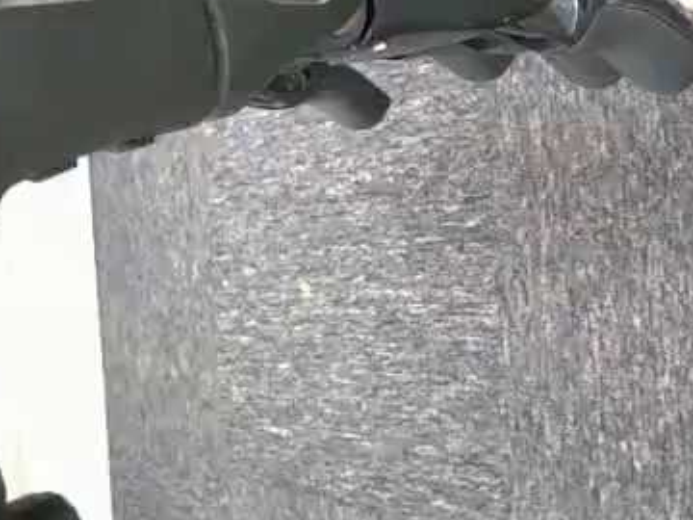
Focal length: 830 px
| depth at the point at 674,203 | 0.559 m |
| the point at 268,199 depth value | 0.929 m |
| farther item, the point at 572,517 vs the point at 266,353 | the point at 266,353 |
